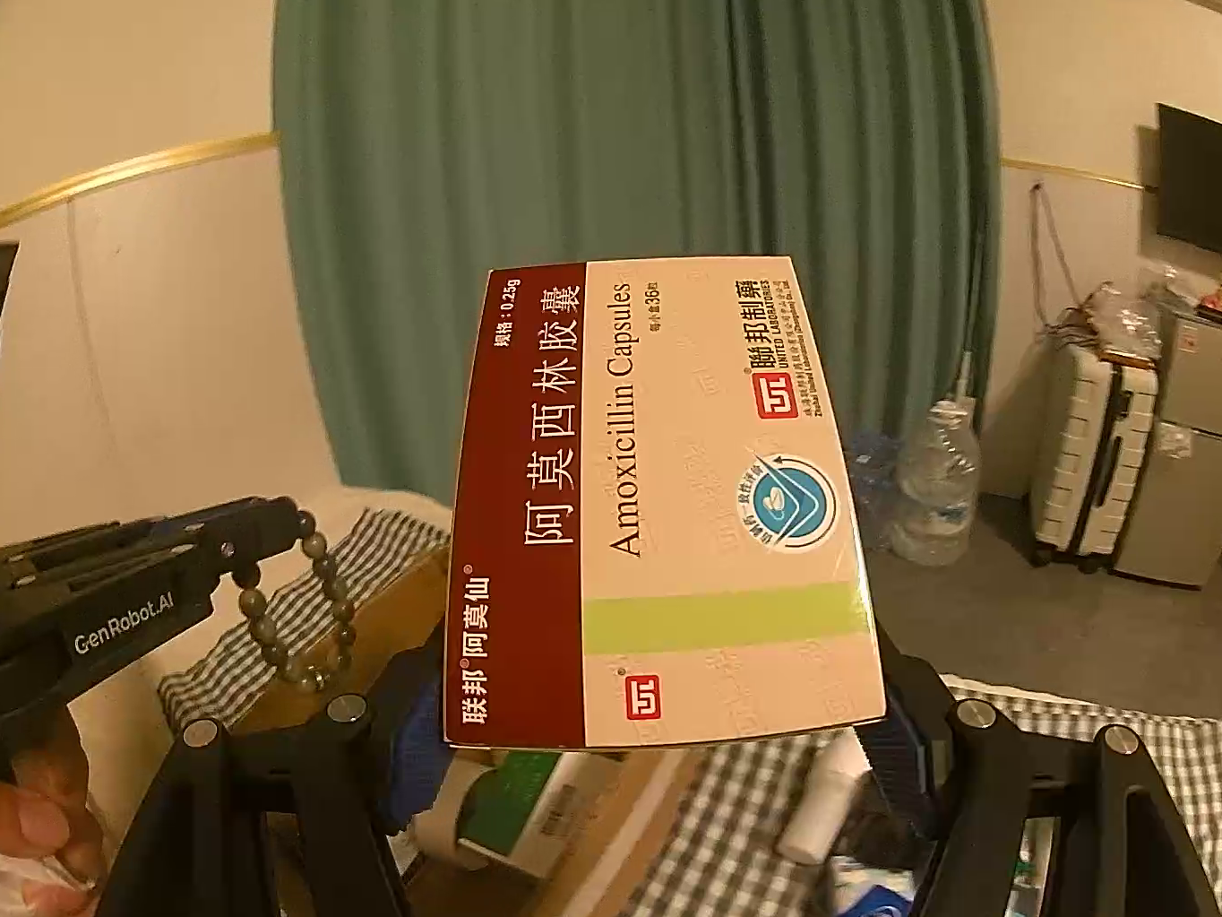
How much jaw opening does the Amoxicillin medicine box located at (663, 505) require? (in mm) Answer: Roughly 70 mm.
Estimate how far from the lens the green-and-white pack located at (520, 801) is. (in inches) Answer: Roughly 10.6 in.
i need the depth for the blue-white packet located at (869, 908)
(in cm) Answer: Roughly 21.9 cm.
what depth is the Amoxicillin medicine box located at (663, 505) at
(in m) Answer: Roughly 0.092 m.
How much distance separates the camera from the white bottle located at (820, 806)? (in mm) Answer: Roughly 293 mm.
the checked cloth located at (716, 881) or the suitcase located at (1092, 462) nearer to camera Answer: The checked cloth.
